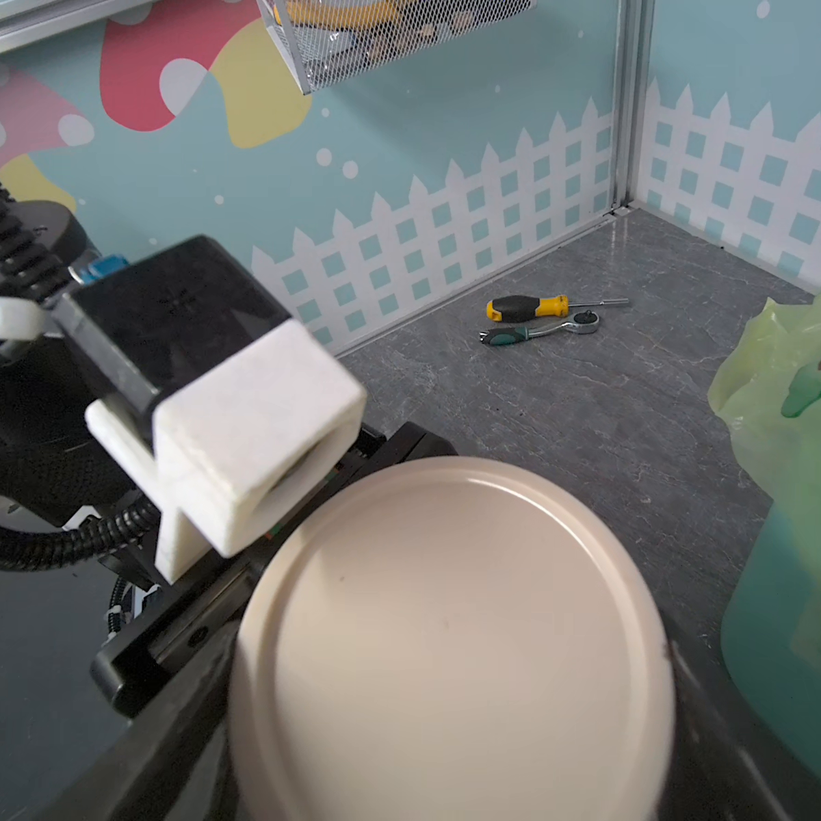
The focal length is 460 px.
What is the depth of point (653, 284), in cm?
62.5
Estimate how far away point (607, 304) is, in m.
0.617
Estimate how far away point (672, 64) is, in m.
0.640
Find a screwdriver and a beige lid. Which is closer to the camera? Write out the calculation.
Screwdriver: pixel (509, 309), depth ≈ 62.1 cm
Beige lid: pixel (454, 668), depth ≈ 8.9 cm
Depths: 8.9 < 62.1
Closer: beige lid
